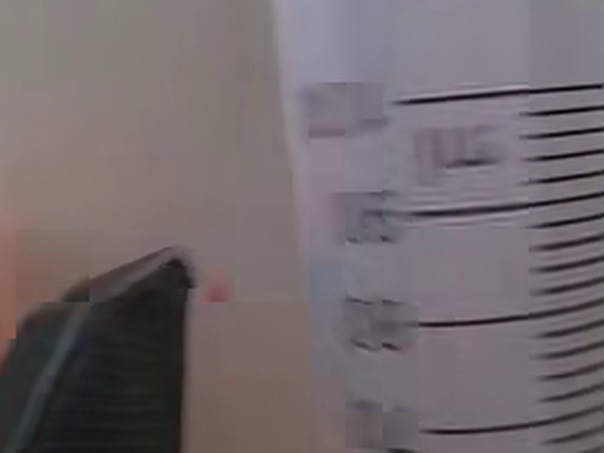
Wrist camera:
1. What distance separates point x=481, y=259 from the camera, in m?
Around 0.079 meters
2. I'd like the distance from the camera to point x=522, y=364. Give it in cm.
Around 8.1 centimeters
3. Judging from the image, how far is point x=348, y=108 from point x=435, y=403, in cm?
Around 2.8 centimeters
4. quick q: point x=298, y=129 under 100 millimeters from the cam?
Yes
